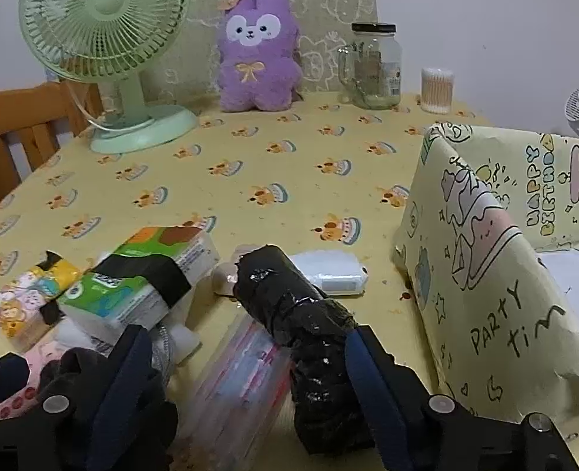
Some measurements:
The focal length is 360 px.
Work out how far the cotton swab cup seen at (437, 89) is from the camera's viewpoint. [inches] 20.8
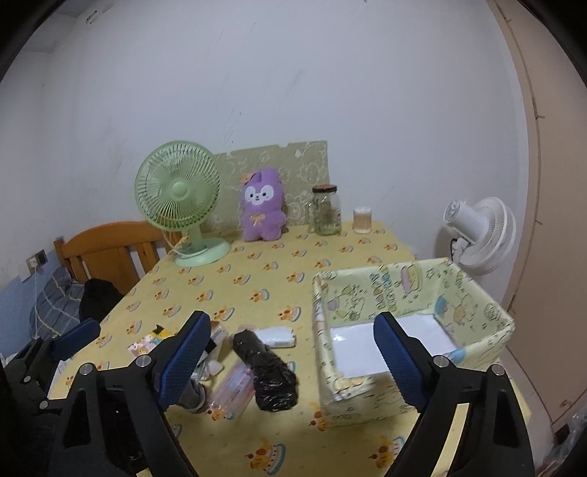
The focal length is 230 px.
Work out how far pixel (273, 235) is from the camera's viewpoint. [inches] 26.4
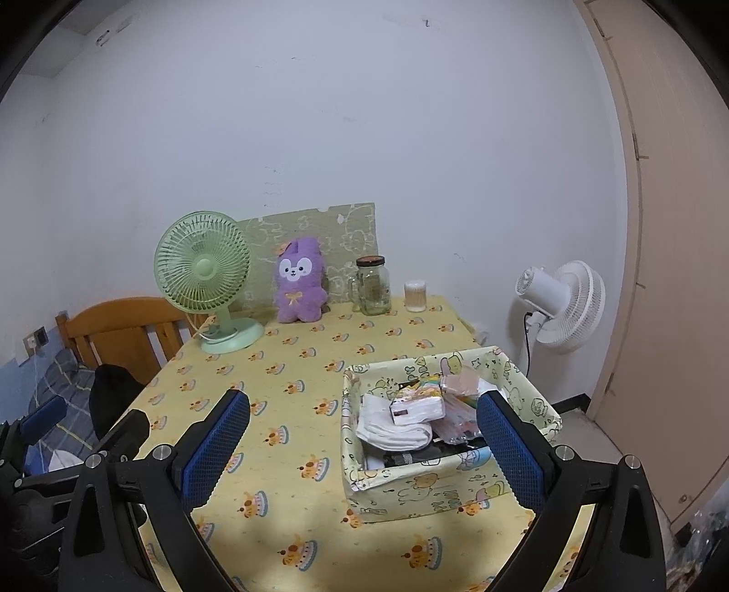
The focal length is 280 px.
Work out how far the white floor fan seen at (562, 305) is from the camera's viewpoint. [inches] 25.5
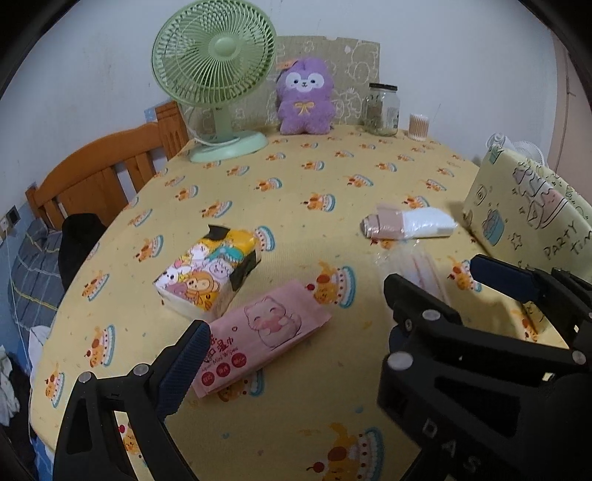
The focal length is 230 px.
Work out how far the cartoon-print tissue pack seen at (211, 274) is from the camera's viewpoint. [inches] 5.5
